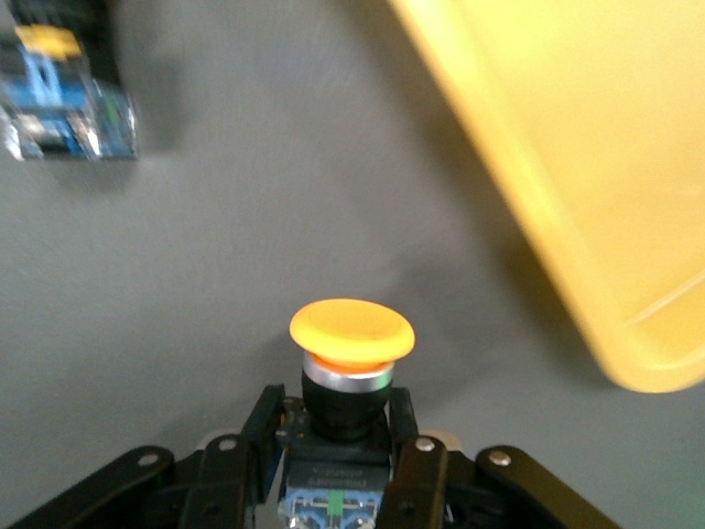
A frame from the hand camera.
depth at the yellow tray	19 cm
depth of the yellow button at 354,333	13 cm
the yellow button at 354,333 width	4 cm
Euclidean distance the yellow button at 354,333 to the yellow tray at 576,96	15 cm
